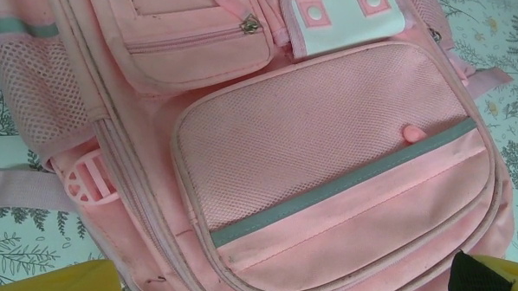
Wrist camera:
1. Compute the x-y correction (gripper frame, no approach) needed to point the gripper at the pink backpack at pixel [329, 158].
3.2 cm to the right, 3.5 cm down
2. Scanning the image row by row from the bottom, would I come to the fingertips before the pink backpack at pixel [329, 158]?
Yes
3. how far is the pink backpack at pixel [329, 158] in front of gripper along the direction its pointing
Approx. 13.6 cm
